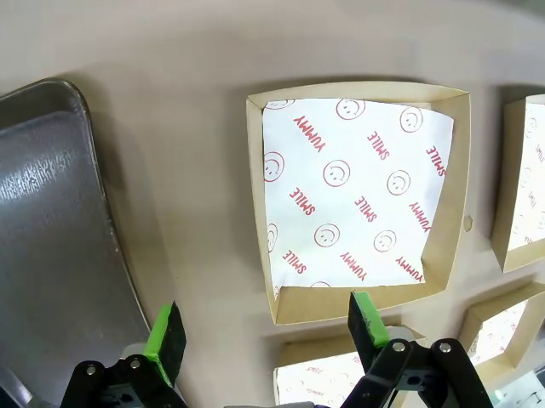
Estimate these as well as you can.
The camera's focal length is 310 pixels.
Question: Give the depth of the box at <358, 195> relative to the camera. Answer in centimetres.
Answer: 19.8

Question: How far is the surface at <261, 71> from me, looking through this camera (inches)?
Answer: 6.5

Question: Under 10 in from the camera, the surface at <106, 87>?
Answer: Yes.

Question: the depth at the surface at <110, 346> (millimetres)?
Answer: 229

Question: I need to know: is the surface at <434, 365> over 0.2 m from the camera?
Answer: No.

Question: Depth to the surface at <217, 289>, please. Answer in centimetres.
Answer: 21.7

